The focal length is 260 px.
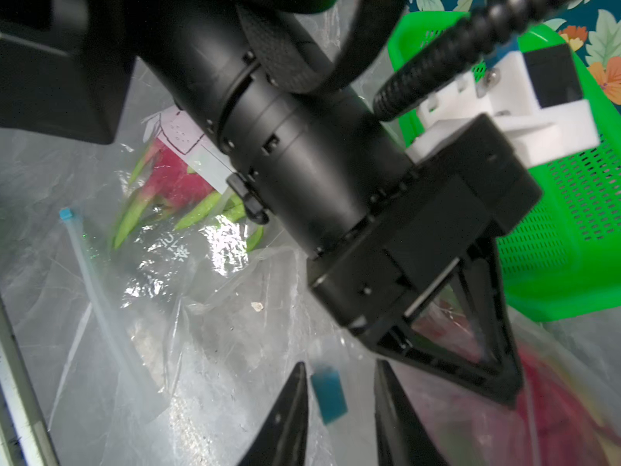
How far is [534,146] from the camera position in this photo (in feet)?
0.32

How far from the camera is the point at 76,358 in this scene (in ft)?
0.90

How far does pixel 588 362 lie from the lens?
27.7 centimetres

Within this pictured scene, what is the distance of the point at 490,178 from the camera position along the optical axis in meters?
0.07

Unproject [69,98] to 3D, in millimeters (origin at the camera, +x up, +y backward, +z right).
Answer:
(37, -83, -70)

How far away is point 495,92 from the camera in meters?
0.11

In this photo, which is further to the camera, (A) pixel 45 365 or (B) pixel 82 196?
(B) pixel 82 196

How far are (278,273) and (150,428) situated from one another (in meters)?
0.17

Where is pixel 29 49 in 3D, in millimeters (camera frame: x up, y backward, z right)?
(42, -70, -69)

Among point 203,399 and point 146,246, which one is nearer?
point 203,399

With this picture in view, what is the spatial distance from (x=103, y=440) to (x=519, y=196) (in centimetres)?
35.1

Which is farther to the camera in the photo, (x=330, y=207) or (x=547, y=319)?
(x=547, y=319)

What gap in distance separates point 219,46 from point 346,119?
0.150 ft

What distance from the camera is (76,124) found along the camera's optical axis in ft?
0.30

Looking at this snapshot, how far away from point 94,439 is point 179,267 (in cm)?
15.0

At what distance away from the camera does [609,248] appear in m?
0.28

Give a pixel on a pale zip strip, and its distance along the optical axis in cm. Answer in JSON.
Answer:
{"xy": [95, 298], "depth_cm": 29.2}

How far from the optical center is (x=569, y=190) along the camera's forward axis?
0.33 metres
